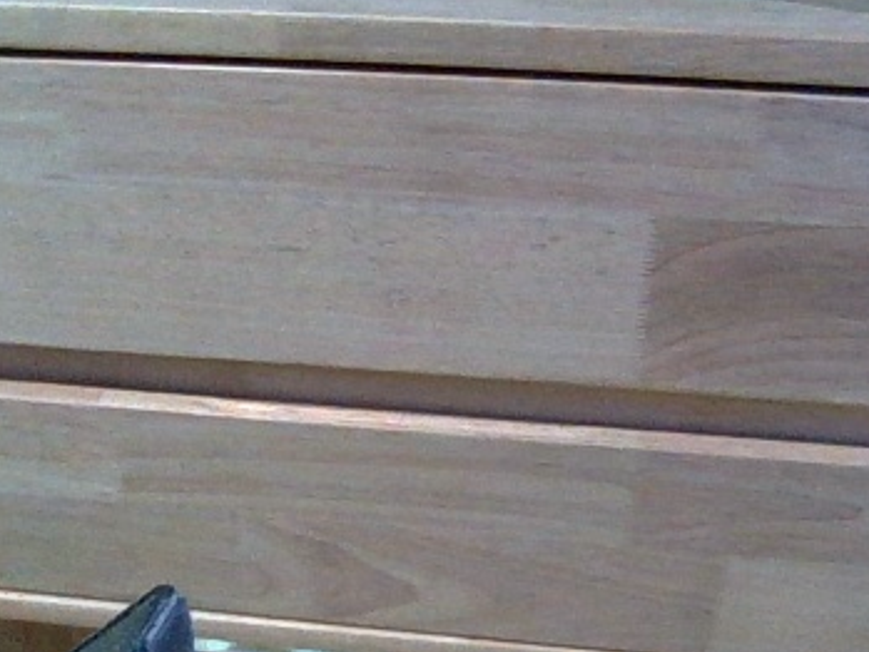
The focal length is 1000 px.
the drawer fronts at (422, 225) approach-axis distance ahead of gripper - 0.319 metres
left or right from the jaws to the drawer fronts at (422, 225) - left
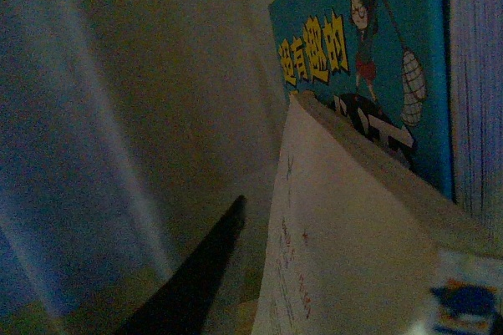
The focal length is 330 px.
left or right from the jaws to the white paperback at (351, 243) - right
